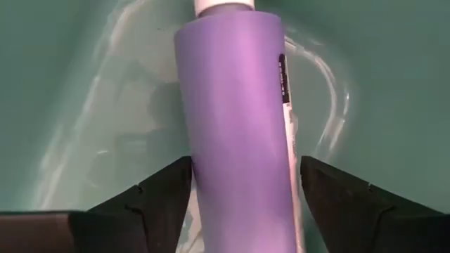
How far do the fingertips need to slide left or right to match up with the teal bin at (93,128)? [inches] left: 3.3 in
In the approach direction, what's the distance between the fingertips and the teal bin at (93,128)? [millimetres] 19 mm
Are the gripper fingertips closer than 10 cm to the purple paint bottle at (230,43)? yes
